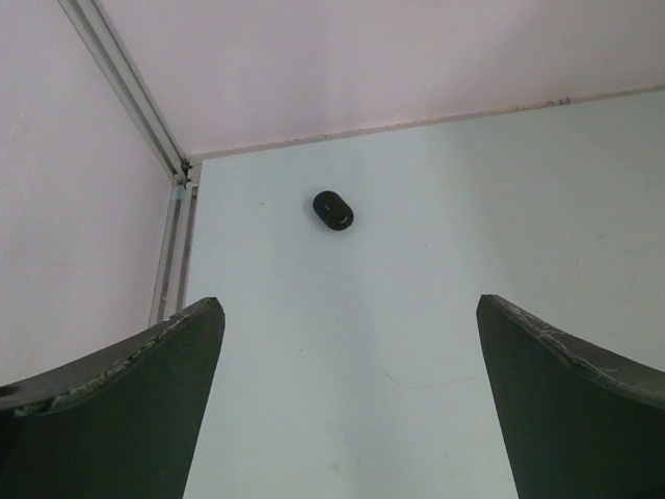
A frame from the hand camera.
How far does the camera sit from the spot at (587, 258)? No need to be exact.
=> 52 cm
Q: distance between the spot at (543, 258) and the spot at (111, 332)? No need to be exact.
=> 51 cm
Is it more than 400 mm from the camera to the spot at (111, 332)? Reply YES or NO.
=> YES
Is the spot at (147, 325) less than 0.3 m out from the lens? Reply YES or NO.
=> NO
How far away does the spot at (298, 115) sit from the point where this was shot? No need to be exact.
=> 69 cm
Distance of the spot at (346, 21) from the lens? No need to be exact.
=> 57 cm
